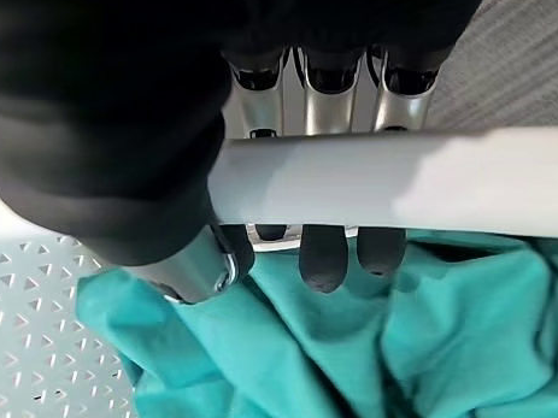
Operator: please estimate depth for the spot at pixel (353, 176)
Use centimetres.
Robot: 7.3
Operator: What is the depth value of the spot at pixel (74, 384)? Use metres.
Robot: 0.178
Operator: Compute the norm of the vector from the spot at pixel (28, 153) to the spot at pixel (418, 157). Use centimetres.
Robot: 5.9
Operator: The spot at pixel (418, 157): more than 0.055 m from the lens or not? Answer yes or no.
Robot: yes
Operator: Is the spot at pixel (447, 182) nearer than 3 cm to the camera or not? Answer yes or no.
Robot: no
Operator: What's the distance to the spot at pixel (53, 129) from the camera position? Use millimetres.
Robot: 42
